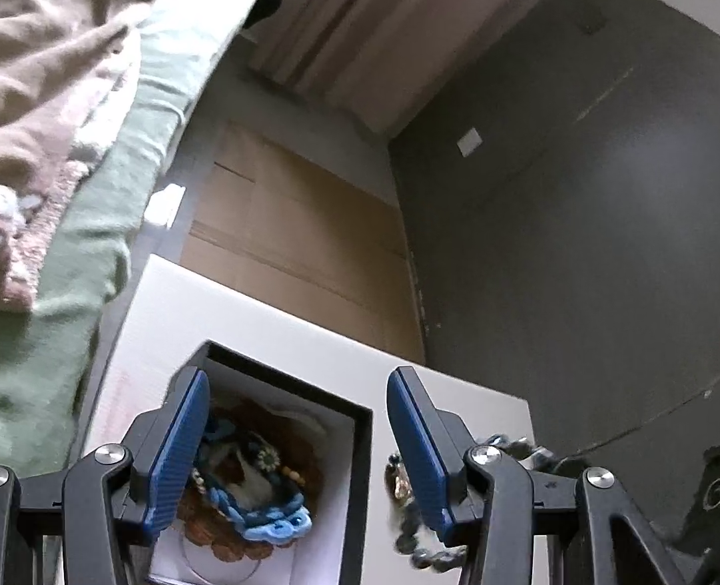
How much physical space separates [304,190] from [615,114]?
2.947 feet

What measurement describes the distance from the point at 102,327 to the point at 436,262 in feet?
3.460

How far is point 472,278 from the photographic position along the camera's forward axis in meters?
1.073

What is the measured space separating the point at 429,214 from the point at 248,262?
673 mm

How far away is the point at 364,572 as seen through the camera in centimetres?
22.6

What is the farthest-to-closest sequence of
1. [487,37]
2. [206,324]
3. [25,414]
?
[487,37] > [206,324] > [25,414]

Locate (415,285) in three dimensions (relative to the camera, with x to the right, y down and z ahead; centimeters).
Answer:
(17.3, -2.0, 126.0)

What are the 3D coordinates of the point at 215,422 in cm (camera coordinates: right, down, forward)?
(-7.1, 6.7, 19.2)

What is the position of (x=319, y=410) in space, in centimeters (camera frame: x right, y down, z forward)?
(-2.1, 6.4, 21.8)

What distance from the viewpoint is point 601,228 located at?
797 mm

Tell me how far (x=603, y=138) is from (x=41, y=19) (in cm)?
108.5

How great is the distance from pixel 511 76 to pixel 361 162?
64.3cm

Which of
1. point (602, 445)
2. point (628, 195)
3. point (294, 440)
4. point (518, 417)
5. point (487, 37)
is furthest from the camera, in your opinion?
point (487, 37)

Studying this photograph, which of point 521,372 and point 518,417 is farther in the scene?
point 521,372

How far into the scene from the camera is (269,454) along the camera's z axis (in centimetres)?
20.3

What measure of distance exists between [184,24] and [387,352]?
33.31 inches

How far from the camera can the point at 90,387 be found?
0.211 metres

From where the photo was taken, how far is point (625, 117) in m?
0.790

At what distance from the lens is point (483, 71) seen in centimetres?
131.1

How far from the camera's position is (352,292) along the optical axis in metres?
1.063

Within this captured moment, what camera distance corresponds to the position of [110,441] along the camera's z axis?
0.171 metres

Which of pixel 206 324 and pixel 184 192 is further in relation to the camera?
pixel 184 192

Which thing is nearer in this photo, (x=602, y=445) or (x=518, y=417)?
(x=518, y=417)
